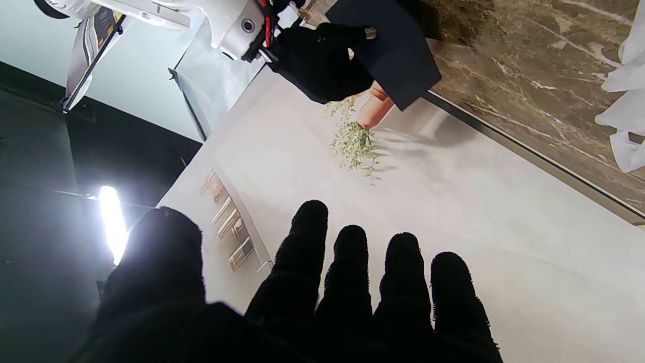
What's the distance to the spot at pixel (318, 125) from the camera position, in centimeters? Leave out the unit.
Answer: 88.3
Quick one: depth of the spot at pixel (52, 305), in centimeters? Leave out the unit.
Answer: 166.5
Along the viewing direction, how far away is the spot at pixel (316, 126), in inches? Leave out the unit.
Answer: 35.0
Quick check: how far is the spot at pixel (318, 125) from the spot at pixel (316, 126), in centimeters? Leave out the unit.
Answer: 1.0
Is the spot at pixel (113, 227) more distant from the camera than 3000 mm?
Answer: nope
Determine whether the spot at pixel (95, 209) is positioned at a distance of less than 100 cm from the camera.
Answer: nope
